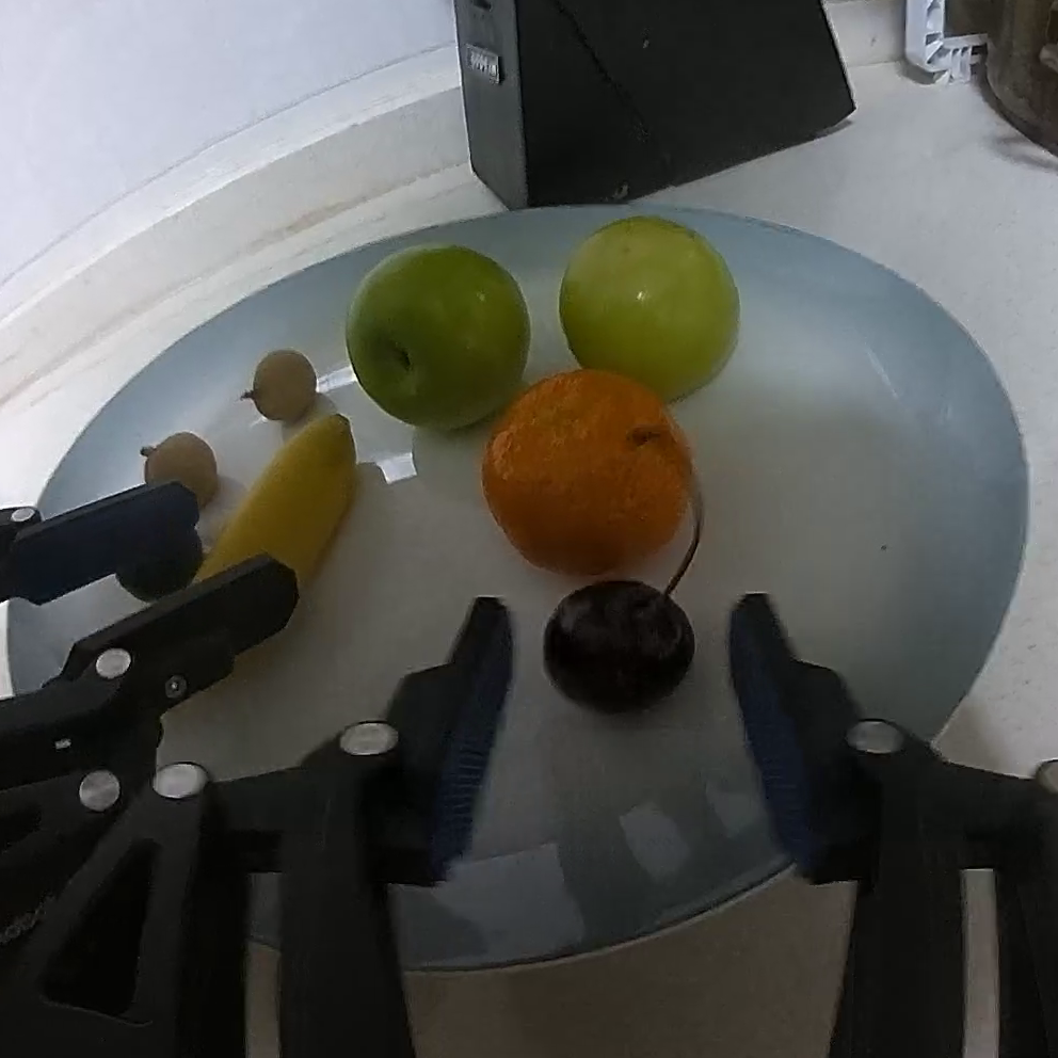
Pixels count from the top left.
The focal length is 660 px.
Q1. Quick check: is the dark cherry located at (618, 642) too wide for fingers that open to 50mm?
A1. no

Q2. does moving the black knife block located at (647, 36) to the dark cherry mean bringing it closer to the camera or farther from the camera?
A2. closer

Q3. If the black knife block located at (647, 36) were picked up and set down at the banana, which way would it have moved across the image: left or right?
A3. left

Q4. To reach the black knife block located at (647, 36) in this image, which way should the banana go vertically?
A4. up

Q5. What horizontal direction, left or right, takes the dark cherry to the banana in this picture?
A5. left

Q6. To get the dark cherry onto the black knife block located at (647, 36), is the required image direction down or up?
A6. up

